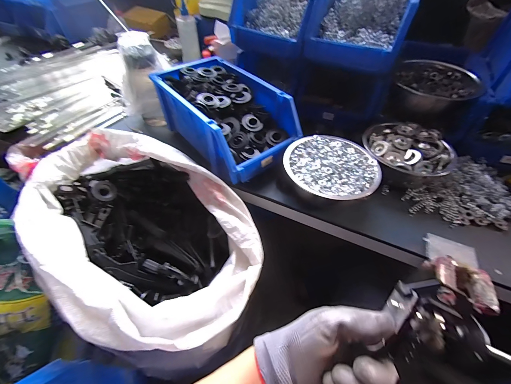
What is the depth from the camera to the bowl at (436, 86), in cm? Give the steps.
Edges: (392, 86), (483, 86)
Actual span across the line of sight ≈ 22.8 cm
Span in the image = 483 − 392 = 91 px
Focal length ≈ 230 px
Distance from the camera = focal length × actual span ÷ span in the image = 230 × 22.8 ÷ 91 = 57.6 cm
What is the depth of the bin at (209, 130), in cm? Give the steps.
Edges: (155, 72), (258, 174)
Actual span across the line of sight ≈ 34.7 cm
Span in the image = √((258 − 155)² + (174 − 72)²) = 145 px
Distance from the camera = focal length × actual span ÷ span in the image = 230 × 34.7 ÷ 145 = 55.0 cm
